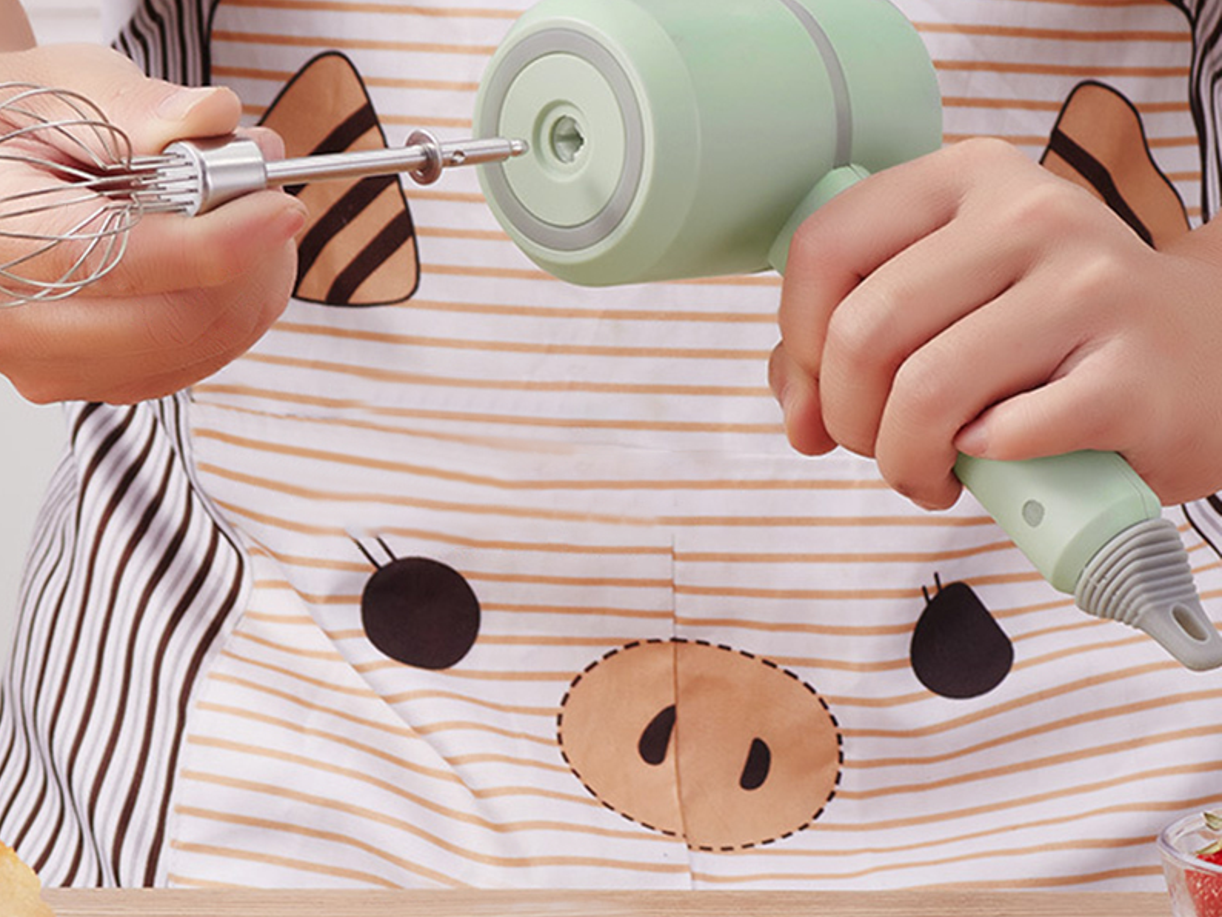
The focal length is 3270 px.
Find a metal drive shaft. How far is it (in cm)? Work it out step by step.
Location: (248, 168)
Endpoints: (134, 180), (527, 146)
Span in the image = sqrt((527 - 134)**2 + (180 - 146)**2) = 394 px
Actual span ~ 10.6 cm
Distance = focal length * actual span / span in the image = 3270 * 10.6 / 394 = 88.0 cm
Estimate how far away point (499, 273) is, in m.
1.206
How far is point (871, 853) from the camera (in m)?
1.183
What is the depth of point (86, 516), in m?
1.275
